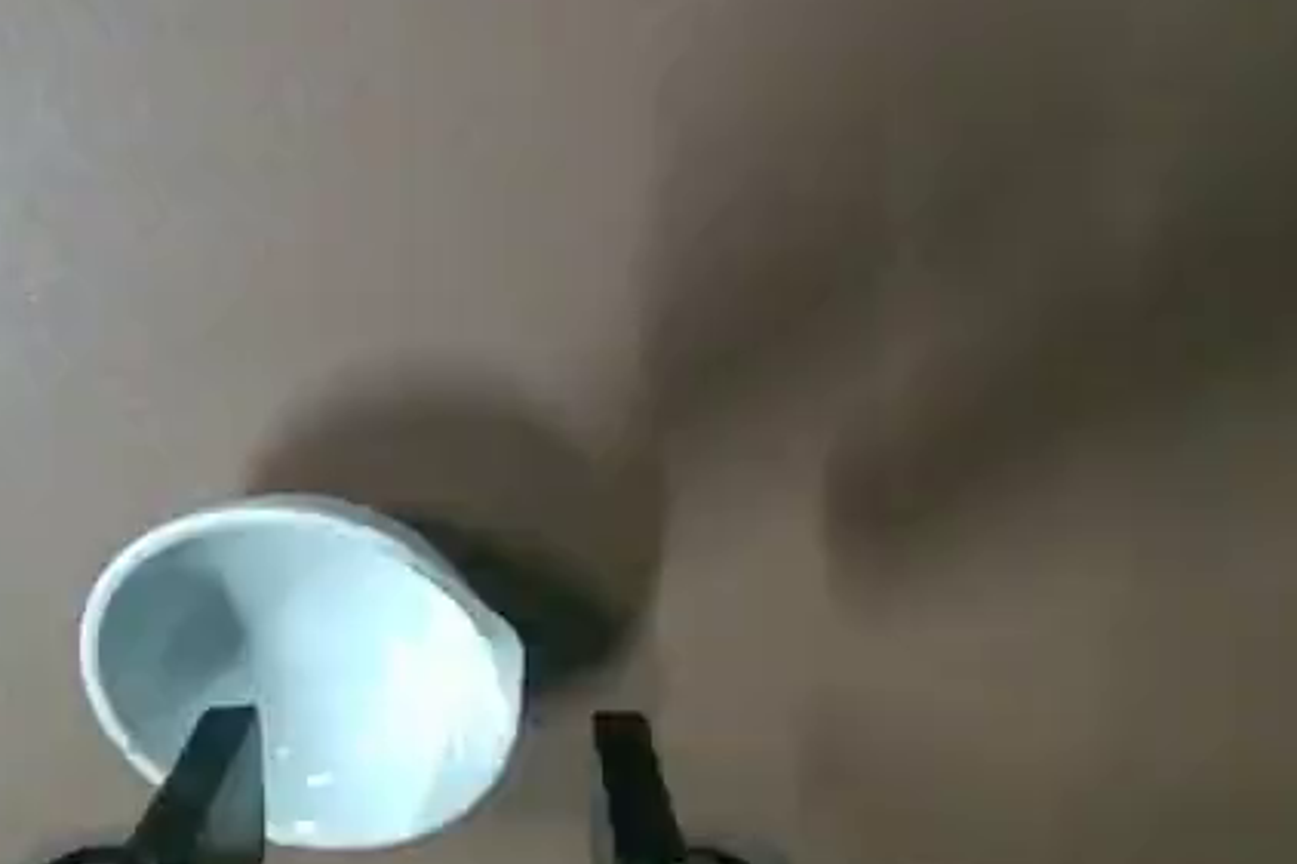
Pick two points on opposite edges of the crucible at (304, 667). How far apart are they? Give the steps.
Actual span ≈ 6.3 cm
Edges: (104, 569), (505, 765)
Span in pixels = sqrt((505 - 104)^2 + (765 - 569)^2) = 446 px
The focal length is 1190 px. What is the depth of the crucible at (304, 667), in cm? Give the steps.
Depth = focal length * actual span / span in pixels = 1190 * 6.3 / 446 = 16.8 cm
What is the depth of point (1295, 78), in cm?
13.5
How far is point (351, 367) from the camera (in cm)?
17.0
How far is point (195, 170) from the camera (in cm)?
15.9
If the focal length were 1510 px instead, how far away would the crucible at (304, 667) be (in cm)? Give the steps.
Depth = focal length * actual span / span in pixels = 1510 * 6.3 / 446 = 21.3 cm
